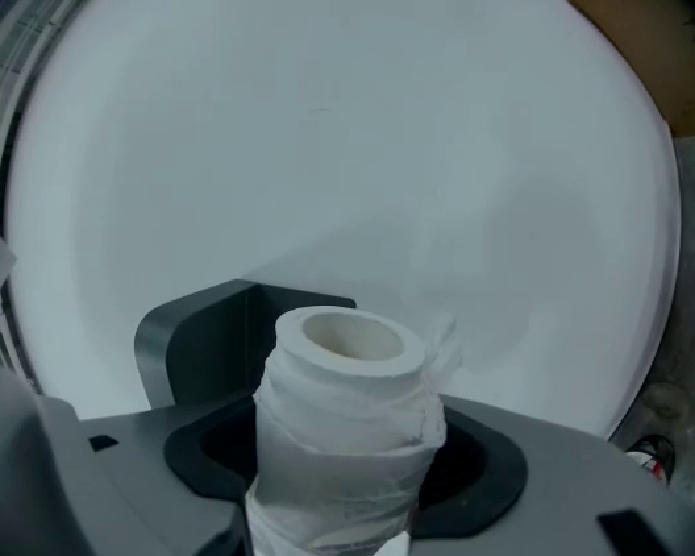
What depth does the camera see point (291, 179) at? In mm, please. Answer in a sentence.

The distance from the camera to point (291, 179) is 131mm.

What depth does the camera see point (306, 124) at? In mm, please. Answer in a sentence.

The distance from the camera to point (306, 124) is 123mm.

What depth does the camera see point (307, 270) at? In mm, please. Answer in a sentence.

The distance from the camera to point (307, 270) is 143mm.

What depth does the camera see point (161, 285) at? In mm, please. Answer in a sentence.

The distance from the camera to point (161, 285) is 145mm.

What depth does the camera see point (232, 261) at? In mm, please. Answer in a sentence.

The distance from the camera to point (232, 261) is 143mm.

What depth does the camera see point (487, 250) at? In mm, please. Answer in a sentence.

The distance from the camera to point (487, 250) is 135mm.

